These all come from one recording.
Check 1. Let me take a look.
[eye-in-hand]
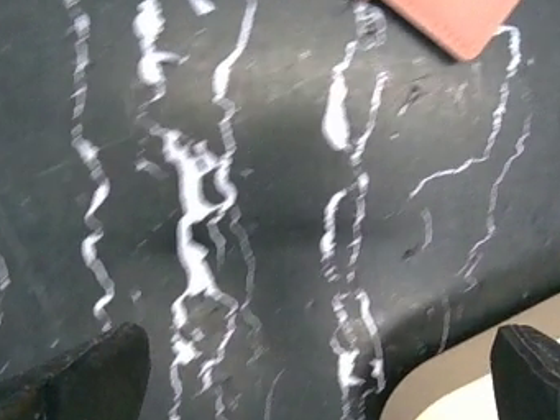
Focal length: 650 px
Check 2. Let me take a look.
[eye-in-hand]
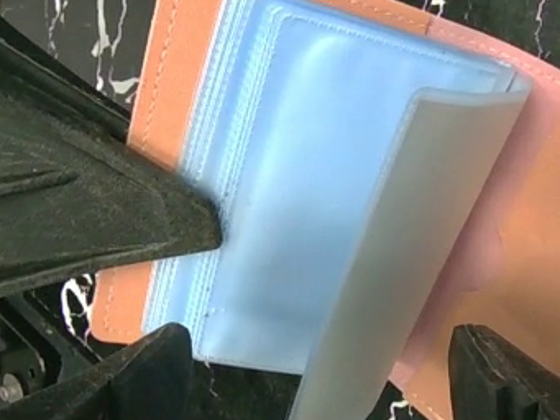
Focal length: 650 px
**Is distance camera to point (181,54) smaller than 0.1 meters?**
no

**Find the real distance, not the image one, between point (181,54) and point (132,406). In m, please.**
0.074

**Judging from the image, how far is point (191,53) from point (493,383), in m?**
0.091

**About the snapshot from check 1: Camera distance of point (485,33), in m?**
0.227

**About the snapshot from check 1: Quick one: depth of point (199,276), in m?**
0.254

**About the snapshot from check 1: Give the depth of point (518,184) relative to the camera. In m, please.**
0.250

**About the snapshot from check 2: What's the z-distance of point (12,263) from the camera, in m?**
0.158

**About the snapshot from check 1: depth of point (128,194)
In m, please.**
0.250

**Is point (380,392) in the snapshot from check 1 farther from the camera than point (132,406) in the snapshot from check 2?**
yes

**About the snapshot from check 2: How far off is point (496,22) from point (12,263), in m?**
0.132

